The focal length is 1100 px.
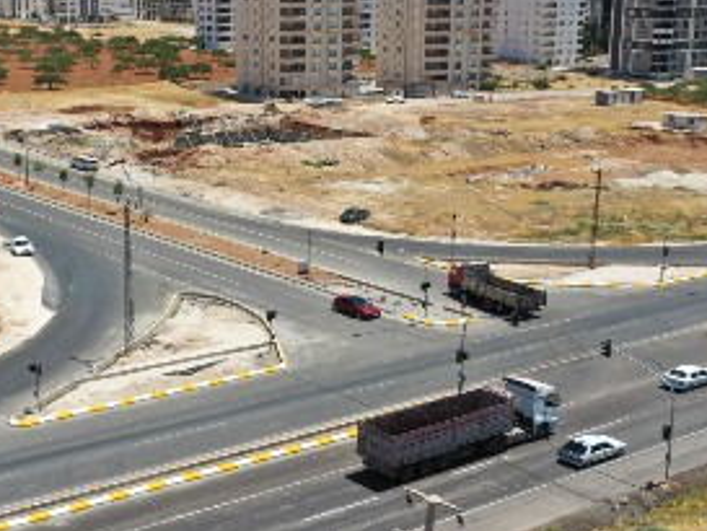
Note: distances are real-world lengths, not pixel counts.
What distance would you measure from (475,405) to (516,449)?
331cm

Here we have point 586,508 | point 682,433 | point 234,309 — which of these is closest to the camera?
point 586,508

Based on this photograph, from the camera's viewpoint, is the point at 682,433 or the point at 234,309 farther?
the point at 234,309

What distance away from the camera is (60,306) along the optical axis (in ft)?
225

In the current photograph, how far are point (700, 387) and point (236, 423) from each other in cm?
2470

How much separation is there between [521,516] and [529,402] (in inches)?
333

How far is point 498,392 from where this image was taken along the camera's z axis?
51.6 m

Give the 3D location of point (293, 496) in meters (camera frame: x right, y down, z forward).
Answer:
(-2.47, 9.37, 45.14)

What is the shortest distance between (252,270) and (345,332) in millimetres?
14185

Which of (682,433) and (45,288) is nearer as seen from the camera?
(682,433)

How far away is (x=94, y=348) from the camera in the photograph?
61.6m

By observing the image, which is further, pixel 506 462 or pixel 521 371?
pixel 521 371

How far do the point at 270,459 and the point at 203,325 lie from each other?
18809 millimetres

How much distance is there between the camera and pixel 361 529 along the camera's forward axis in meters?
42.8

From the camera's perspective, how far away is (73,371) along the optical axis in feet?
190

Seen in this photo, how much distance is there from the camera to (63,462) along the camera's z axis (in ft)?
155

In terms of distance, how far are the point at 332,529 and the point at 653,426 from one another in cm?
1930

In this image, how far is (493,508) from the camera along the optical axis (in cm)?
4511

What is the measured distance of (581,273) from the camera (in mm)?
80870

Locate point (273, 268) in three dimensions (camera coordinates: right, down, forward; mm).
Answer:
(-5788, 176, 78495)

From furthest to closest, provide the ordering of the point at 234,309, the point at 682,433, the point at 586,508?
the point at 234,309
the point at 682,433
the point at 586,508

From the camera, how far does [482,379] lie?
59.1 meters

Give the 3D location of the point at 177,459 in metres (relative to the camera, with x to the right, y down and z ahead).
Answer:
(-7.74, 8.50, 48.11)
